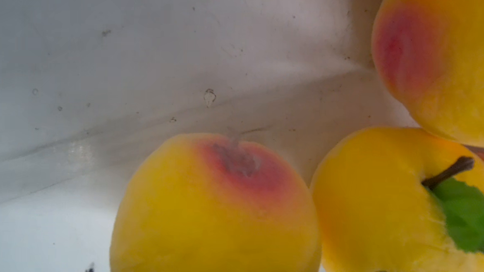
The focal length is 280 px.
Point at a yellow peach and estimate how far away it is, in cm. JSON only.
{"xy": [216, 251], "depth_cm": 7.7}
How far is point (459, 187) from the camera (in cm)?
9.9
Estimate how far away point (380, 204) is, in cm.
10.1
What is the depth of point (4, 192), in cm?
12.0
